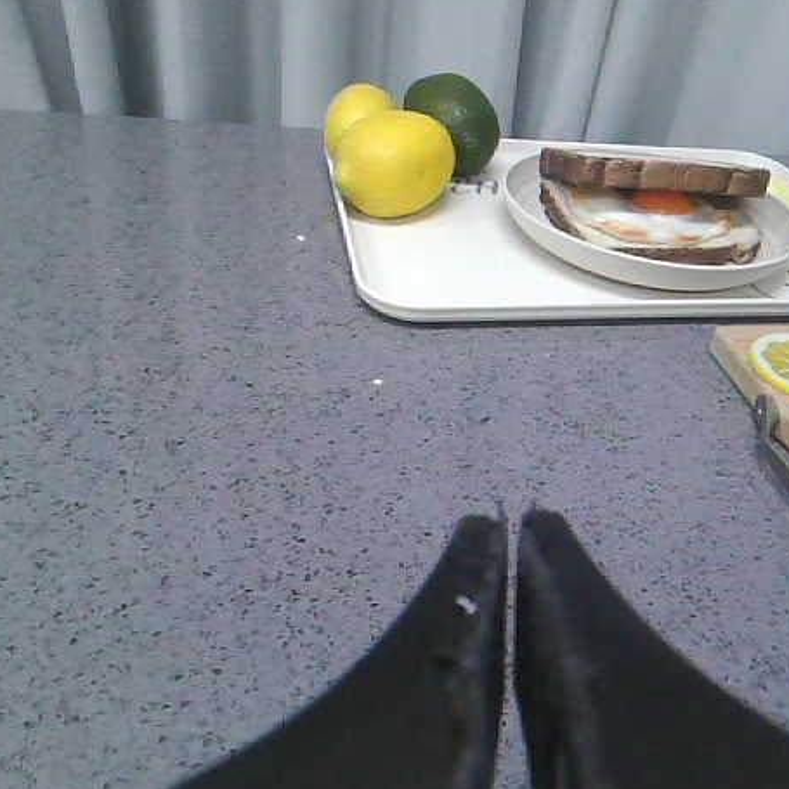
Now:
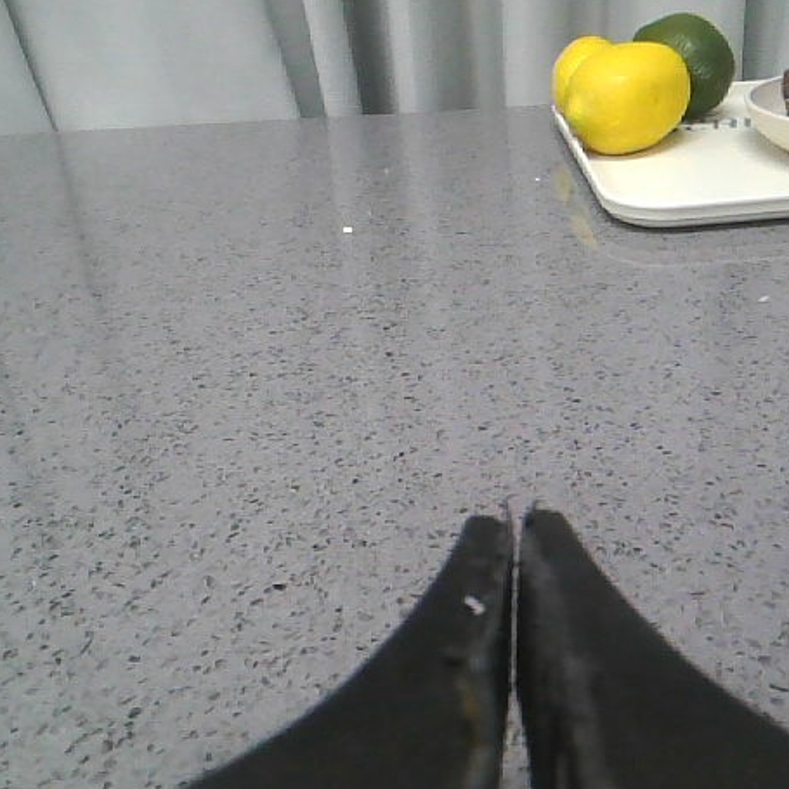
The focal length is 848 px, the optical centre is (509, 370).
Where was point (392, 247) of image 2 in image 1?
[140, 320]
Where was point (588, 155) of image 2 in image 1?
[354, 219]
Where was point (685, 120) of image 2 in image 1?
[452, 180]
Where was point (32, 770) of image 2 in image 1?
out of view
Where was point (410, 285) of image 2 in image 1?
[154, 376]
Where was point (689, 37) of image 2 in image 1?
[458, 104]
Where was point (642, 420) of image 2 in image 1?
[359, 566]
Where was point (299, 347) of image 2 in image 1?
[26, 456]
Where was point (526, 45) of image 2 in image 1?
[304, 69]
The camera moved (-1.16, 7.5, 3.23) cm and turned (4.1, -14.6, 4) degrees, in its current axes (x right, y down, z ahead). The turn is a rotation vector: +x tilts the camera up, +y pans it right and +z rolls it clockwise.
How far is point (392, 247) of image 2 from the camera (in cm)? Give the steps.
Same point in image 1: (140, 320)
Lens distortion: small
Corrected for the turn = (140, 320) rotated by (-4.1, 14.6, -4) degrees = (376, 399)
Disparity in y = 399 - 247 = 152 px
Pixels from centre = 399 - 370 = 29 px
Depth = (focal length × move down - pixels from centre × move ahead) / disparity = (848 × 7.5 - 29 × 3.23) / 152 = (6360 - 93.67) / 152 = 6266.33 / 152 = 41.2 cm
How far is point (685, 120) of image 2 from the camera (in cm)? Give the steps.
Same point in image 1: (452, 180)
Lens distortion: small
Corrected for the turn = (452, 180) rotated by (-4.1, 14.6, -4) degrees = (658, 238)
Disparity in y = 238 - 120 = 118 px
Pixels from centre = 238 - 370 = -132 px
Depth = (focal length × move down - pixels from centre × move ahead) / disparity = (848 × 7.5 - (-132) × 3.23) / 118 = (6360 - (-426.36)) / 118 = 6786.36 / 118 = 57.5 cm
